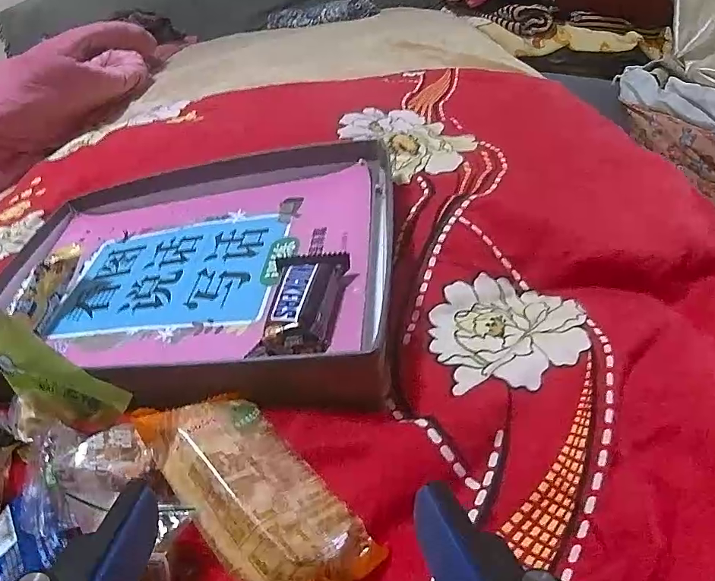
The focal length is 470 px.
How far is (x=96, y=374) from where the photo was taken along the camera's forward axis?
0.629 feet

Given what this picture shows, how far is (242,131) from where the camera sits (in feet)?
1.68

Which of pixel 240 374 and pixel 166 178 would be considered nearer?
pixel 240 374

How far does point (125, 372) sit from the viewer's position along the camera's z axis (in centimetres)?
18.9

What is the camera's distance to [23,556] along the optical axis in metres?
0.13

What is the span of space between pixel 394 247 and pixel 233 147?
0.920 feet

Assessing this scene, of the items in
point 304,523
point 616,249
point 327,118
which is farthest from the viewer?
point 327,118

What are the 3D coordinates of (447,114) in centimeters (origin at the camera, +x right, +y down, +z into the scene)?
(10.3, -19.7, 48.7)

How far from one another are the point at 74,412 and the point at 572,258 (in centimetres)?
27.7

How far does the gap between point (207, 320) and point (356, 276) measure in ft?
0.29

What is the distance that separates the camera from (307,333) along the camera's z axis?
0.20m

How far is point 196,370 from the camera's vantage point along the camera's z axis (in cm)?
18.6

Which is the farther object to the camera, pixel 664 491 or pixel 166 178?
pixel 166 178

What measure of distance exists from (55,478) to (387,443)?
136mm

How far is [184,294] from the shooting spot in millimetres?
273

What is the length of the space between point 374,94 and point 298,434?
1.588ft

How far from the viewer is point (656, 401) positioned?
174 millimetres

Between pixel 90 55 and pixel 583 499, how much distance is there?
1.43 metres

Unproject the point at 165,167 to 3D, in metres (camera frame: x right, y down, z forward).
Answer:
(-0.205, -0.142, 0.472)

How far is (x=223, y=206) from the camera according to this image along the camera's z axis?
35.9 centimetres

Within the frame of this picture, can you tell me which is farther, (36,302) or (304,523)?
(36,302)

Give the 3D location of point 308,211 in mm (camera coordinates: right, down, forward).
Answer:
(-33, -56, 327)

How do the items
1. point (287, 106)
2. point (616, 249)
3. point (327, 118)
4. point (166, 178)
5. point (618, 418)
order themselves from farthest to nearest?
point (287, 106) → point (327, 118) → point (166, 178) → point (616, 249) → point (618, 418)
